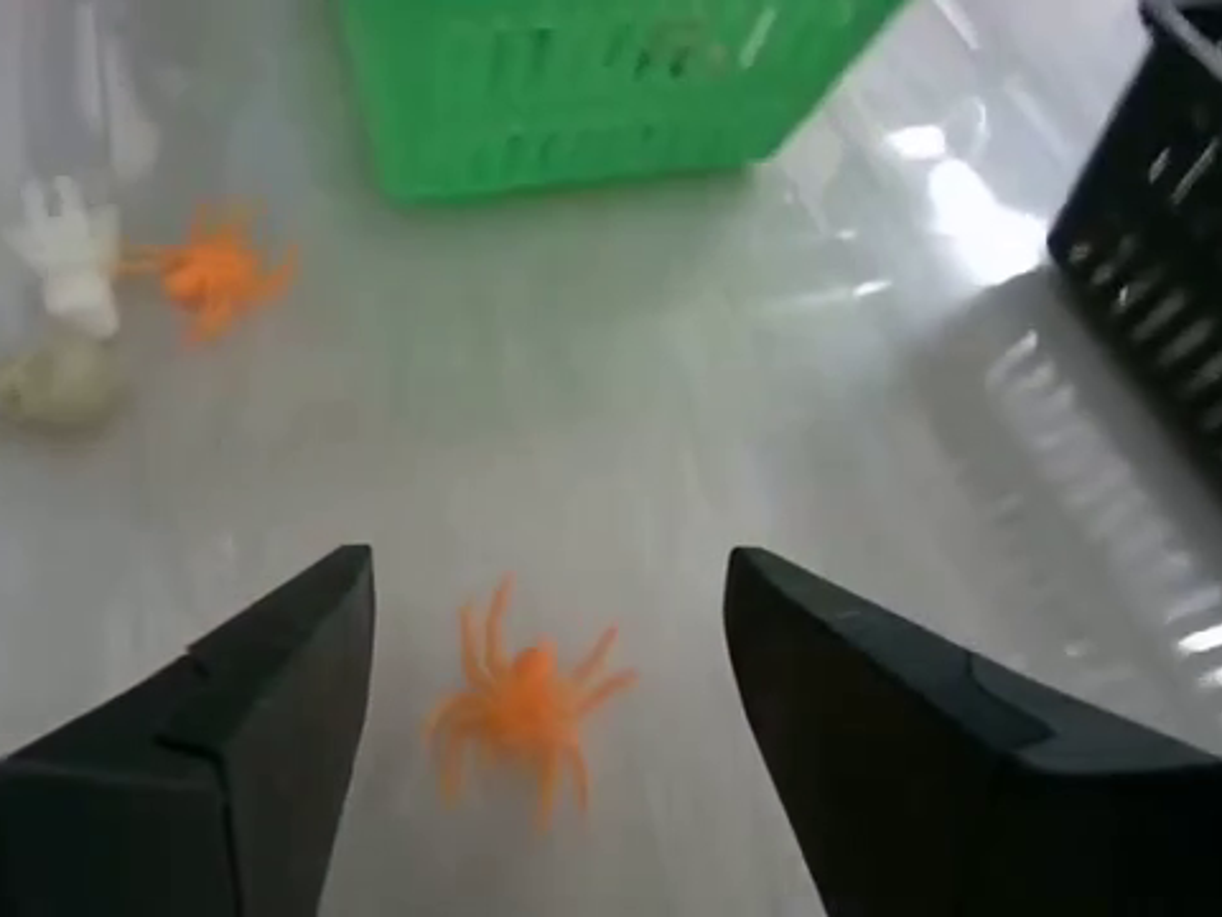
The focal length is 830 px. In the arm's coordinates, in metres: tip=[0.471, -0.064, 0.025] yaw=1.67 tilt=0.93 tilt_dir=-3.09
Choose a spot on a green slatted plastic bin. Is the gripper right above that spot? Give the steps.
Green slatted plastic bin: at (528, 92)
Spot straight below the gripper: (547, 656)
Gap right in the image ≈ -0.005 m
Gap up in the image ≈ 0.089 m
Image right, in the arm's axes = (cos(yaw), sin(yaw)) = (cos(1.67), sin(1.67)) = (-0.099, 0.995)
Image up, in the arm's axes = (-sin(yaw), cos(yaw)) = (-0.995, -0.099)
Move = gap right × image right + gap up × image up = -0.005 × (-0.099, 0.995) + 0.089 × (-0.995, -0.099) = (-0.088, -0.014) m
Target = tip + move = (0.471, -0.064) + (-0.088, -0.014) = (0.383, -0.078) m
Distance to move = √((-0.088)² + (-0.014)²) = 0.089 m
Lined up (within 0.02 m)? 0.089 ≥ 0.02, so no
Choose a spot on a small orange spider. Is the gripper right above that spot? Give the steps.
Small orange spider: at (523, 709)
Spot straight below the gripper: (547, 656)
Gap right in the image ≈ -0.004 m
Gap up in the image ≈ -0.009 m
Image right, in the arm's axes = (cos(yaw), sin(yaw)) = (cos(1.67), sin(1.67)) = (-0.099, 0.995)
Image up, in the arm's axes = (-sin(yaw), cos(yaw)) = (-0.995, -0.099)
Move = gap right × image right + gap up × image up = -0.004 × (-0.099, 0.995) + (-0.009) × (-0.995, -0.099) = (0.009, -0.003) m
Target = tip + move = (0.471, -0.064) + (0.009, -0.003) = (0.480, -0.067) m
Distance to move = √(0.009² + (-0.003)²) = 0.009 m
Lined up (within 0.02 m)? 0.009 < 0.02, so yes
